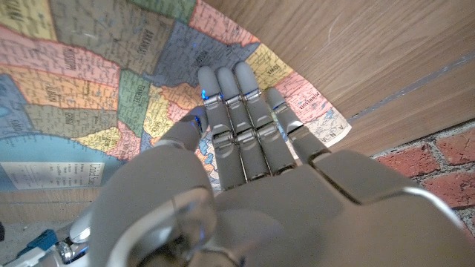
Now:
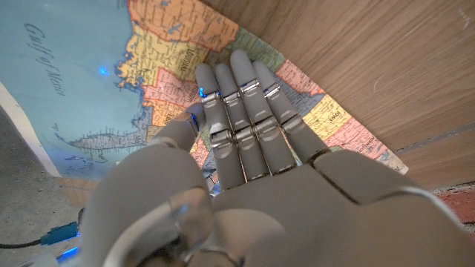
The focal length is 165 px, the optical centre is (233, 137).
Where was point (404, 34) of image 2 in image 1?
out of view
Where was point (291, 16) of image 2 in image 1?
out of view
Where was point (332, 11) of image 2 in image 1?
out of view
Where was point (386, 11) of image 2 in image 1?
out of view
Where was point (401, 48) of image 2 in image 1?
out of view
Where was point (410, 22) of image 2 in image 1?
out of view
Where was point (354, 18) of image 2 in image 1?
out of view
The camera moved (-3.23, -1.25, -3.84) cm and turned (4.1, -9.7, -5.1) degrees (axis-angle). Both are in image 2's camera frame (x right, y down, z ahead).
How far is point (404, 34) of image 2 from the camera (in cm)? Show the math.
Same point in image 1: out of view, so can't triangulate
Estimated depth ~ 12.2 cm
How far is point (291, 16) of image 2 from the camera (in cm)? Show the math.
Same point in image 1: out of view, so can't triangulate
Estimated depth ~ 11.3 cm
